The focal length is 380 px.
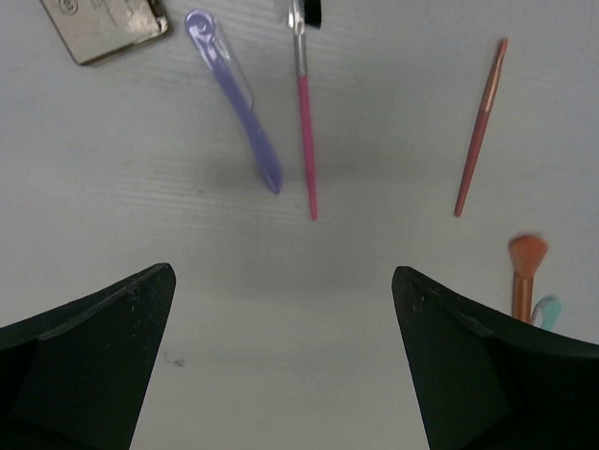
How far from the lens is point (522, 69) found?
0.709ft

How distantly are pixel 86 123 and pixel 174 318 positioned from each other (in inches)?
5.24

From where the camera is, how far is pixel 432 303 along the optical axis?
10.6cm

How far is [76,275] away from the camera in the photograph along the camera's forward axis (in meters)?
0.236

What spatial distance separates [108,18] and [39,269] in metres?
0.155

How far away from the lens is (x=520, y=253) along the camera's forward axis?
10.05 inches

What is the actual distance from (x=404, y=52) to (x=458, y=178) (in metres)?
0.083

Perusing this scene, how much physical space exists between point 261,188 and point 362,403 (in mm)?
193

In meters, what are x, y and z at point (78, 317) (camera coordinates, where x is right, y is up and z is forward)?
(-0.053, -0.022, 0.089)

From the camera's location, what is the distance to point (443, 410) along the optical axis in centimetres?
9.8

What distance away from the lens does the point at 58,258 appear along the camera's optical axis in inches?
9.07

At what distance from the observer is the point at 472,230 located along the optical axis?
25.0cm

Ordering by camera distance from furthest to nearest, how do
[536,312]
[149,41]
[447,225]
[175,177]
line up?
[536,312] → [447,225] → [175,177] → [149,41]

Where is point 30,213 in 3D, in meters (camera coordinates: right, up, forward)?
(-0.159, 0.007, 0.219)

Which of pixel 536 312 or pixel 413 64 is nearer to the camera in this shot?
pixel 413 64

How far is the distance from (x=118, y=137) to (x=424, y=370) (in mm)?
193

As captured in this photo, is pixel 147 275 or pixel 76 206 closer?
pixel 147 275

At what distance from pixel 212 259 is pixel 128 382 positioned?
0.134 m

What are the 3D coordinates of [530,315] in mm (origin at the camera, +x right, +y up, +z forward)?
(171, -67, 276)

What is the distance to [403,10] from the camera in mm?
200

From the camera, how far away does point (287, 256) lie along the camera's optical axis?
0.803 ft

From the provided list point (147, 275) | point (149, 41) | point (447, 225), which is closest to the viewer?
point (147, 275)

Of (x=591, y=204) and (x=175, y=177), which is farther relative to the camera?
(x=591, y=204)
